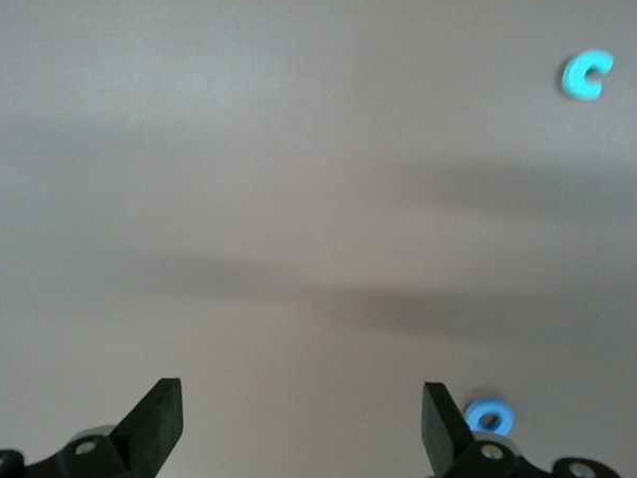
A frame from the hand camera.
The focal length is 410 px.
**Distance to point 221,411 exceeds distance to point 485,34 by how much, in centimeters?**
8.8 centimeters

